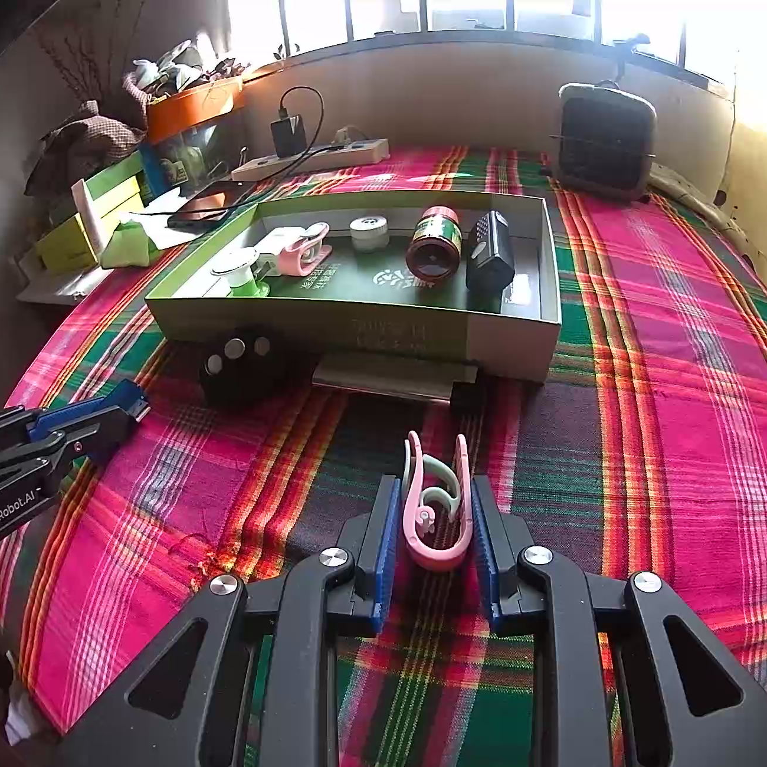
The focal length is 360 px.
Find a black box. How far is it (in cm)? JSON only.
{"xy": [489, 251], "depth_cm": 18.5}
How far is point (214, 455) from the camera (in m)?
0.145
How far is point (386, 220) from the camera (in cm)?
23.9
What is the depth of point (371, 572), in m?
0.072
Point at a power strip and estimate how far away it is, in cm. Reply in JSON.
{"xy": [314, 159], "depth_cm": 43.1}
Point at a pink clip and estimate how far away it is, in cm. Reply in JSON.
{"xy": [437, 507], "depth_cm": 11.5}
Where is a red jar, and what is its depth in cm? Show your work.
Location: (435, 242)
Edge pixels: (412, 235), (461, 254)
Apparent size = √((461 - 412)² + (254 - 235)²) = 53 px
True size ≈ 3.0 cm
Depth = focal length × true size / apparent size = 360 × 3.0 / 53 = 20.4 cm
